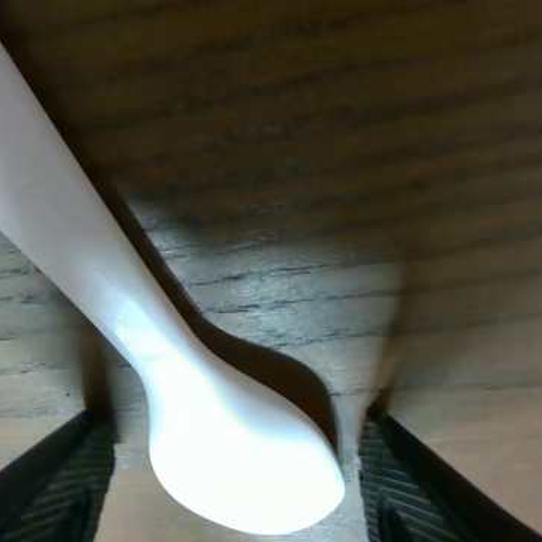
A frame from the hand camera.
[INFO] left-right and up-down from the tool axis to the white spoon at pixel column 243, row 456: Right by 0.2 centimetres, down by 0.1 centimetres
